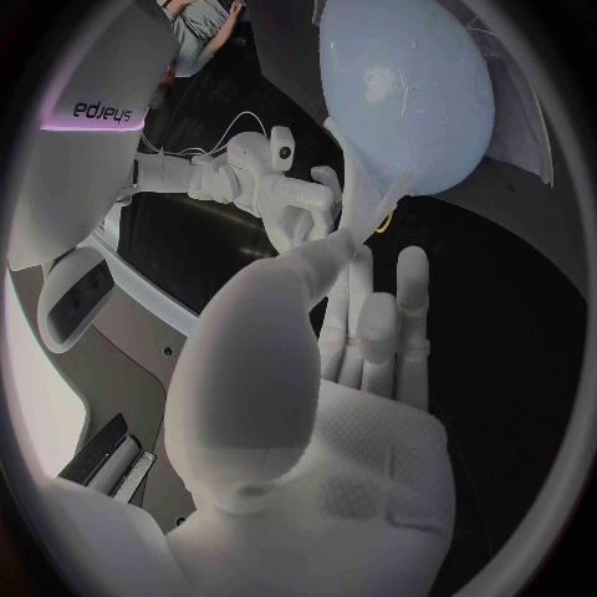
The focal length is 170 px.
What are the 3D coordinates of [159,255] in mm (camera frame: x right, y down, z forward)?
(-1180, -295, 1109)

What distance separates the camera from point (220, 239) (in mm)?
1126

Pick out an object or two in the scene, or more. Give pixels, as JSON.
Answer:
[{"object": "balloon", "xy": [411, 93]}]

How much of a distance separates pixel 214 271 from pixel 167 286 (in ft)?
1.74

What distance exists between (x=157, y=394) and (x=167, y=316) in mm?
548

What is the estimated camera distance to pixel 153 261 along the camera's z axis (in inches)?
44.23

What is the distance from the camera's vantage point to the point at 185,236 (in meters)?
1.08

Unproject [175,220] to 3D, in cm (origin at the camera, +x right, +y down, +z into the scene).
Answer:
(-92.9, -47.1, 100.8)

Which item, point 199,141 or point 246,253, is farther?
point 246,253

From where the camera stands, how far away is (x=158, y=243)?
1059mm

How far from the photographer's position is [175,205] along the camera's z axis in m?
0.96

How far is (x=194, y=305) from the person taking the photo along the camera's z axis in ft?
4.55

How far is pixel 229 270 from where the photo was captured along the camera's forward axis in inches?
49.21

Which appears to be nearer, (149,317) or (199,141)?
(199,141)

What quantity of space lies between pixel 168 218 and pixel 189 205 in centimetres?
21.4

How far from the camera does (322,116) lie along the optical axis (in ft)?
1.42

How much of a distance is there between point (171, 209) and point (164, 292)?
0.64m
